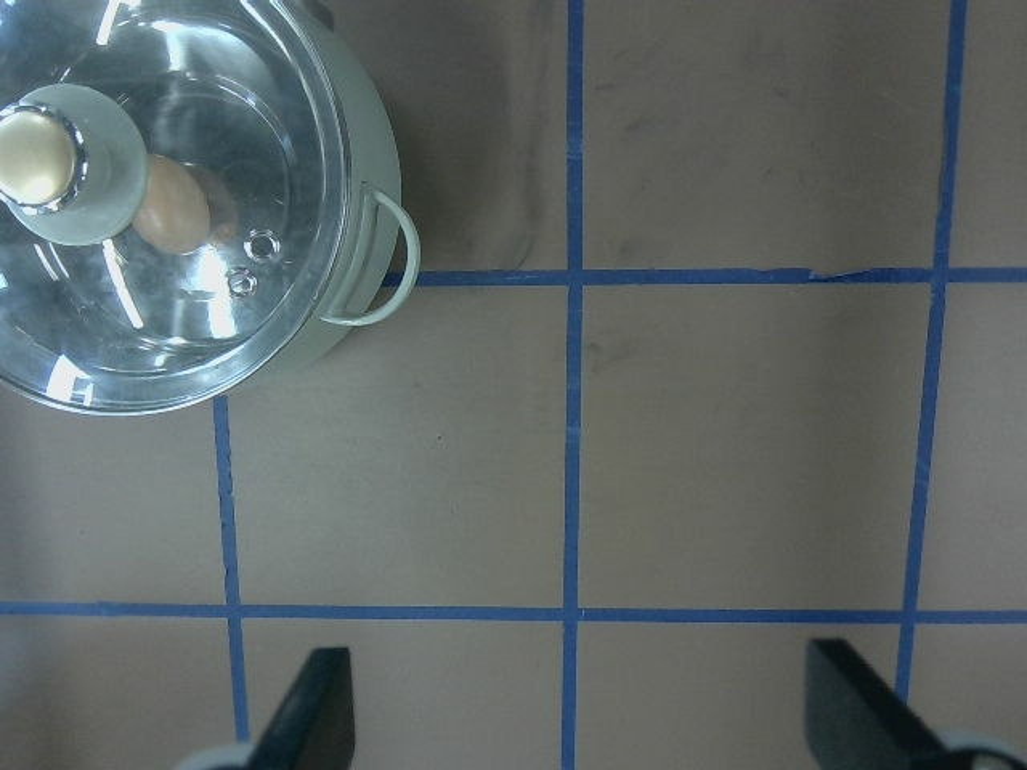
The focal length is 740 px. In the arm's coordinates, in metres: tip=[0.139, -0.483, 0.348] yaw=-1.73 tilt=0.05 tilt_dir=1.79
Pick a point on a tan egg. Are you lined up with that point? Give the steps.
Tan egg: at (172, 220)
Where the gripper would land: (559, 414)
Gap right in the picture ≈ -0.202 m
Gap up in the picture ≈ 0.122 m
Picture right, in the arm's axes = (cos(yaw), sin(yaw)) = (cos(-1.73), sin(-1.73)) = (-0.159, -0.987)
Picture up, in the arm's axes = (-sin(yaw), cos(yaw)) = (0.987, -0.159)
Move = gap right × picture right + gap up × picture up = -0.202 × (-0.159, -0.987) + 0.122 × (0.987, -0.159) = (0.153, 0.180) m
New position = tip + move = (0.139, -0.483) + (0.153, 0.180) = (0.292, -0.303) m
Distance to move = √(0.153² + 0.180²) = 0.236 m
Lined up (within 0.02 m)? 0.236 ≥ 0.02, so no
